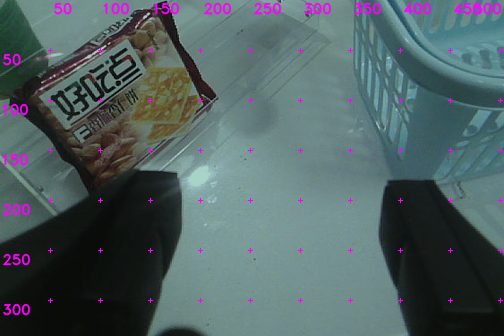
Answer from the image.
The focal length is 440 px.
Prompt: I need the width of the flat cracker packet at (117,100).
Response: 5.4 inches

